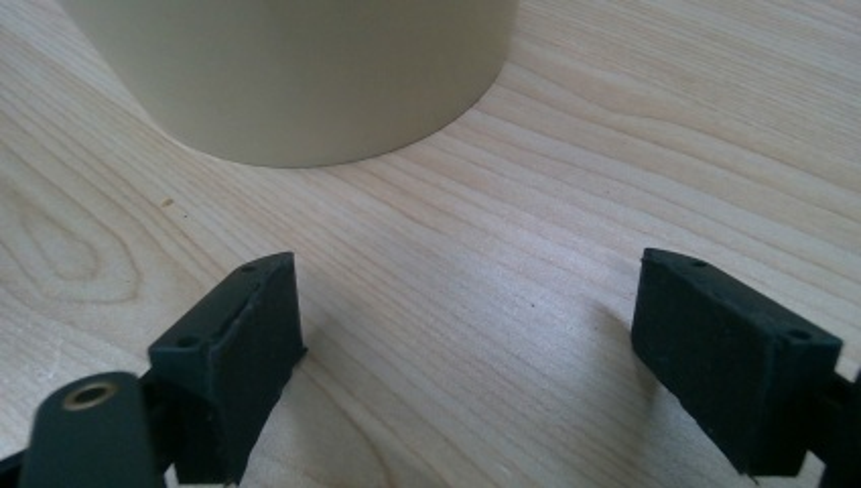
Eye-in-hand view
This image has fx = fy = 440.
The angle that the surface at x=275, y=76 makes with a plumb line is 0 degrees.
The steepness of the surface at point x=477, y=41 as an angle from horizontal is 90 degrees.
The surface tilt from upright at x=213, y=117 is 1 degree.
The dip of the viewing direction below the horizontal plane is 61 degrees.
